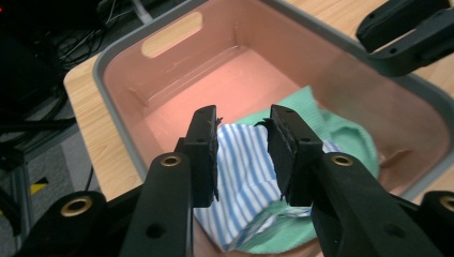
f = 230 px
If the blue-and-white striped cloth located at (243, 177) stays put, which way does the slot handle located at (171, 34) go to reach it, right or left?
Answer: Right
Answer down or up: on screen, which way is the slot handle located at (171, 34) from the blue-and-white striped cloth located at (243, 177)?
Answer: Up
